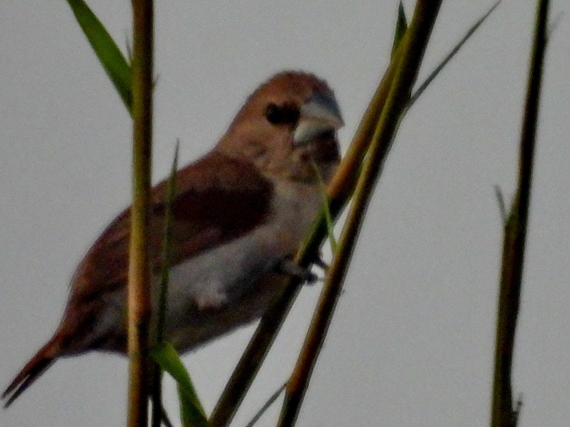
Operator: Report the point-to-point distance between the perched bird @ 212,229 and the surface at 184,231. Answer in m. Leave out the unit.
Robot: 0.007
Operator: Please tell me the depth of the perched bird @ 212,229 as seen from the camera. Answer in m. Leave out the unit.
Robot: 0.403
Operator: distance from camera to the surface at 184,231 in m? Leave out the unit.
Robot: 0.401
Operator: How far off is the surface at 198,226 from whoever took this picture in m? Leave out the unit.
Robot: 0.404
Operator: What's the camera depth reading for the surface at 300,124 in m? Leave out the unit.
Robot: 0.433
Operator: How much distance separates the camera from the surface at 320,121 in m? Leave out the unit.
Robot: 0.424
